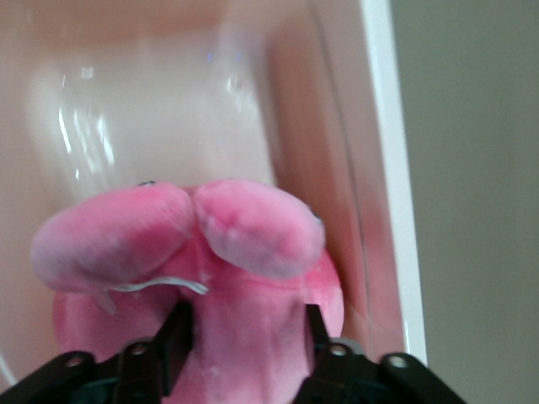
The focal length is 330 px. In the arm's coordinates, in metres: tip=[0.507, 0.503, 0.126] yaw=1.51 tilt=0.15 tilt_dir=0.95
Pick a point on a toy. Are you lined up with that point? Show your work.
Toy: at (232, 247)
Going straight down, the gripper lands at: (250, 321)
Error right in the image: about -0.008 m
Error up in the image: about 0.045 m
Image right, in the arm's axes = (cos(yaw), sin(yaw)) = (cos(1.51), sin(1.51)) = (0.061, 0.998)
Image up, in the arm's axes = (-sin(yaw), cos(yaw)) = (-0.998, 0.061)
Move = error right * image right + error up * image up = -0.008 * (0.061, 0.998) + 0.045 * (-0.998, 0.061) = (-0.045, -0.005) m
Goal = tip + move = (0.507, 0.503) + (-0.045, -0.005) = (0.462, 0.498) m
Length of the move = sqrt((-0.045)^2 + (-0.005)^2) = 0.045 m
Lined up (within 0.02 m)? 0.045 >= 0.02, so no
